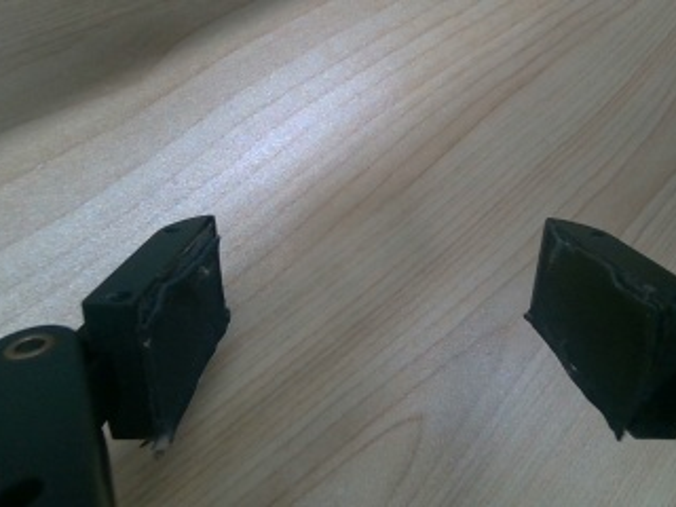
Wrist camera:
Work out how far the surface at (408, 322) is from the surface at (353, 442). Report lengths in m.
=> 0.036 m
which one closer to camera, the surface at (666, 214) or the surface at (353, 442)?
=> the surface at (353, 442)
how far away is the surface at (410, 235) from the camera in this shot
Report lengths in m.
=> 0.140 m
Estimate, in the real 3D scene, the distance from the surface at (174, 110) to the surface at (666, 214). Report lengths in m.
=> 0.184 m
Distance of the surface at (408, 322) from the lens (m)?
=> 0.133 m
